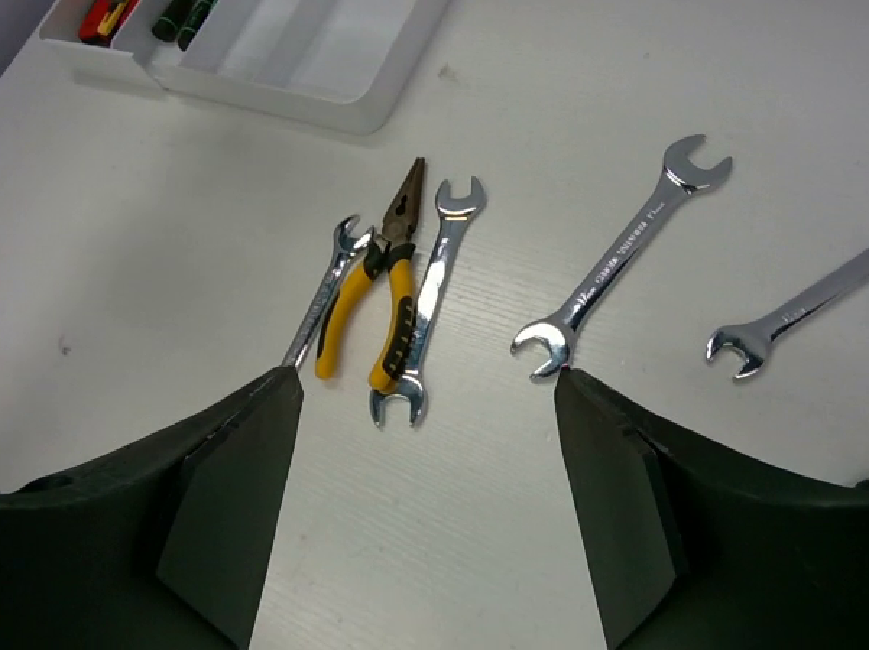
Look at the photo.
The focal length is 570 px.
How far does the white tray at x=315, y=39 sit from the gripper fingertips (cm)? Answer: 40.6 cm
Are the gripper fingertips closer than 50 cm to the silver wrench at x=681, y=179? (yes/no) Answer: yes
